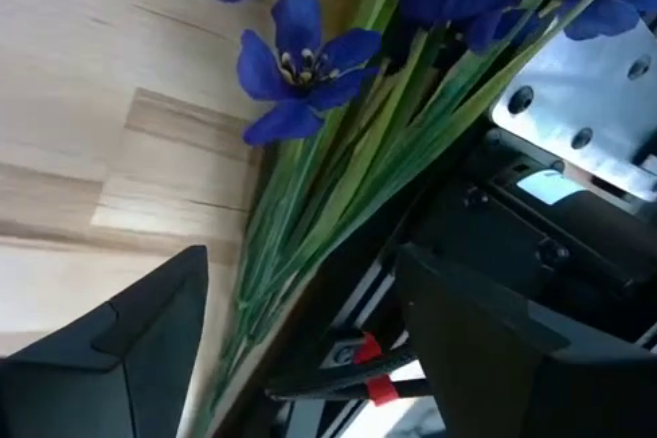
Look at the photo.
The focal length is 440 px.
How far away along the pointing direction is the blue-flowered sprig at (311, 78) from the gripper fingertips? Roughly 1.5 cm
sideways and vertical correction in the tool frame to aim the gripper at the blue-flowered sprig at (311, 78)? 0.1 cm left, then 4.4 cm up
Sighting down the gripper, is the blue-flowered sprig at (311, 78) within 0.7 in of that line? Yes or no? No
